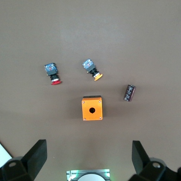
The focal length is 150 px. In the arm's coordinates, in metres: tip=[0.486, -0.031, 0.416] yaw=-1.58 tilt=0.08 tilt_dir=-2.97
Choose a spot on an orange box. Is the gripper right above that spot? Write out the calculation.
Orange box: pixel (92, 108)
Going straight down, the gripper lands at: (94, 85)
Error right in the picture ≈ -0.011 m
Error up in the picture ≈ -0.076 m
Picture right, in the arm's axes = (cos(yaw), sin(yaw)) = (cos(-1.58), sin(-1.58)) = (-0.009, -1.000)
Picture up, in the arm's axes = (-sin(yaw), cos(yaw)) = (1.000, -0.009)
Move = error right × picture right + error up × picture up = -0.011 × (-0.009, -1.000) + (-0.076) × (1.000, -0.009) = (-0.076, 0.012) m
Goal = tip + move = (0.486, -0.031) + (-0.076, 0.012) = (0.410, -0.019) m
Length of the move = √((-0.076)² + 0.012²) = 0.077 m
Lined up (within 0.02 m)? 0.077 ≥ 0.02, so no
